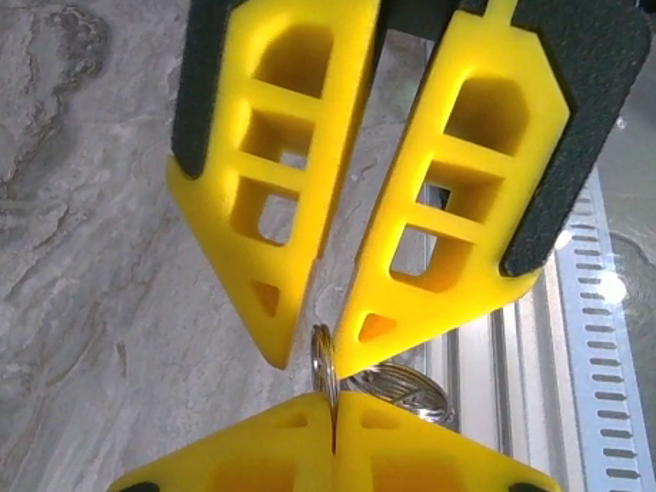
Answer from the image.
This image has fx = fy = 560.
<question>Compare the depth of the point at <598, 353> and the point at <43, 10>. Which is farther?</question>
<answer>The point at <43, 10>.</answer>
<question>How far away does the point at <426, 129> sit from the point where this was shot? Roughly is fine.</question>
<answer>8 cm.</answer>
<question>Does the point at <332, 69> or the point at <500, 339> sit farther from the camera?</question>
<answer>The point at <500, 339>.</answer>
<question>Checking: how far is the point at <197, 193> from my camera right now? Roughly is fine.</question>
<answer>9 cm.</answer>
<question>Between the point at <43, 10> and the point at <426, 129>, what's the distance? Roughly is fine.</question>
<answer>57 cm.</answer>
